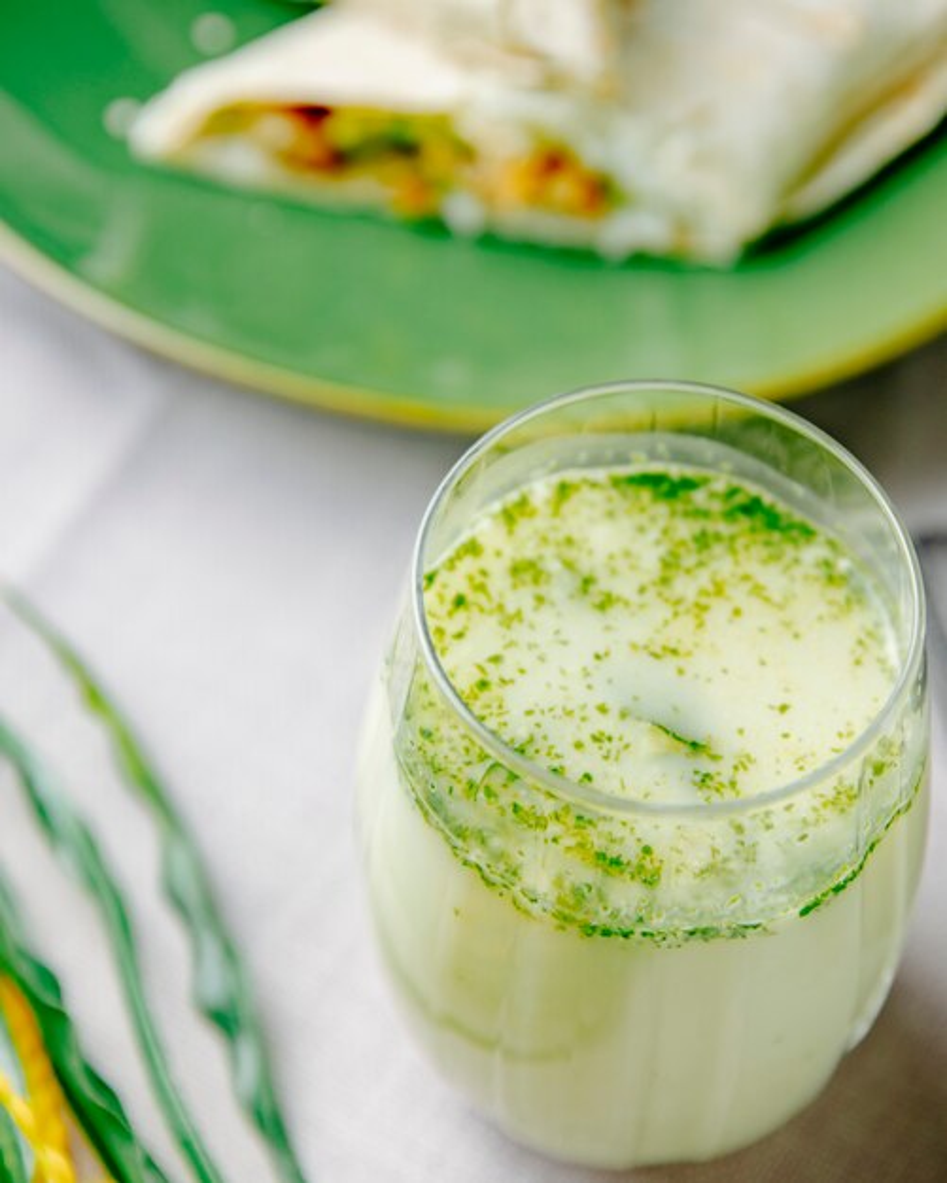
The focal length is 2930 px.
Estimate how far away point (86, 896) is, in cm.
48.2
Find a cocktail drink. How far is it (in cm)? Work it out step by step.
Position in the image: (649, 770)
Edges: (615, 1161), (683, 390)
Size in the image = sqrt((683 - 615)^2 + (1161 - 390)^2) = 774 px
True size: about 10.5 cm
Depth = focal length * true size / size in the image = 2930 * 10.5 / 774 = 39.7 cm
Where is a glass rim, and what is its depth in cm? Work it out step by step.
Position in the image: (668, 805)
Edges: (411, 590), (921, 632)
Size in the image = sqrt((921 - 411)^2 + (632 - 590)^2) = 512 px
True size: about 6.5 cm
Depth = focal length * true size / size in the image = 2930 * 6.5 / 512 = 37.2 cm
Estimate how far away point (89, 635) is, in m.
0.523
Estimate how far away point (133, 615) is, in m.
0.527
